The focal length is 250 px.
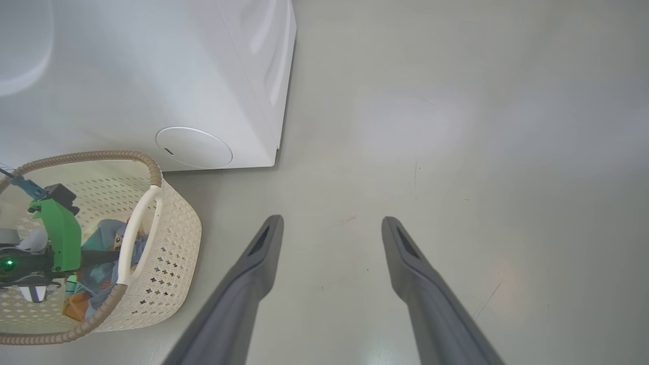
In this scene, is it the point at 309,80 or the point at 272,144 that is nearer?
the point at 272,144

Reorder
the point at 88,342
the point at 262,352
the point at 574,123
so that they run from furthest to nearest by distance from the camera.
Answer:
the point at 574,123
the point at 88,342
the point at 262,352

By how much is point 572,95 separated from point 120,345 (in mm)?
830

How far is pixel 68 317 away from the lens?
319mm

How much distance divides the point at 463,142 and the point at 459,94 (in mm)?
112

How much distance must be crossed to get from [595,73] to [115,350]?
3.030 feet

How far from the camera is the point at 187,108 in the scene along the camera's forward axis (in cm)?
30.0

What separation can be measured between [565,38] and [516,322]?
0.588 metres

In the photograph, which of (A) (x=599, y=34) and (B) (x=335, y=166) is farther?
(A) (x=599, y=34)

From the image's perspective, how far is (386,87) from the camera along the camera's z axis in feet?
1.621

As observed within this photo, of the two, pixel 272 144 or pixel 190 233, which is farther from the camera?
pixel 272 144

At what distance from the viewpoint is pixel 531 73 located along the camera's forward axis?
466 millimetres

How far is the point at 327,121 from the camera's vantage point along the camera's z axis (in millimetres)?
470

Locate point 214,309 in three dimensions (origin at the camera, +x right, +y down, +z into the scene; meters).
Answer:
(-0.027, 0.032, 0.061)

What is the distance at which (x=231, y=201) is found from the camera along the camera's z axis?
0.414 m

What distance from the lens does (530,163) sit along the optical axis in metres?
0.381

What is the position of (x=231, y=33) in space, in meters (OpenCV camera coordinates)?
(-0.098, -0.156, 0.259)

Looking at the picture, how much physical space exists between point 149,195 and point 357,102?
37.5 cm

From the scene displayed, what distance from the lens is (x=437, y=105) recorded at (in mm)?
458

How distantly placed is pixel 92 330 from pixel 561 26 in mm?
920

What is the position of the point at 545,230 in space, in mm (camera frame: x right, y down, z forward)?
(300, 67, 331)

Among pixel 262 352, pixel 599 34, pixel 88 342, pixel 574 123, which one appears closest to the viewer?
pixel 262 352

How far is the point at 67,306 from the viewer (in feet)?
1.035
